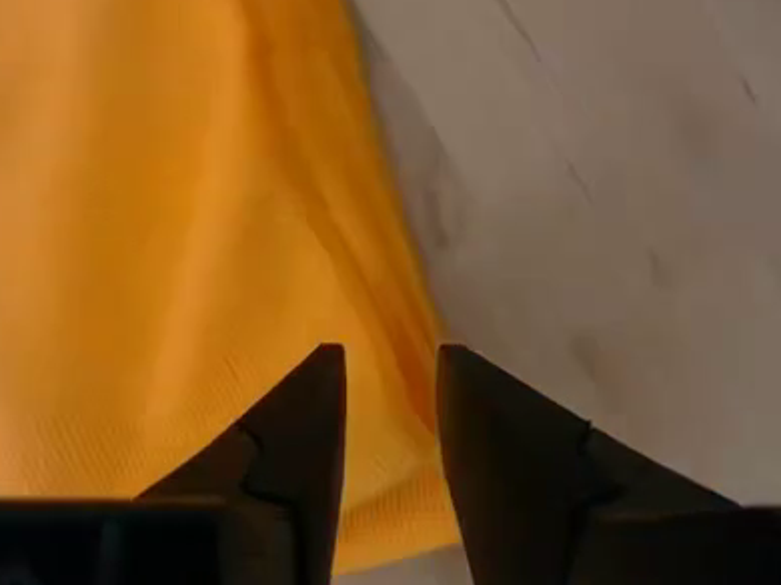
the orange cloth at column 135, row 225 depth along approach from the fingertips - 0.08 m
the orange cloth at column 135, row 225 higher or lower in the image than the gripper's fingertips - higher
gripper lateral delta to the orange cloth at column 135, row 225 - left 0.07 m
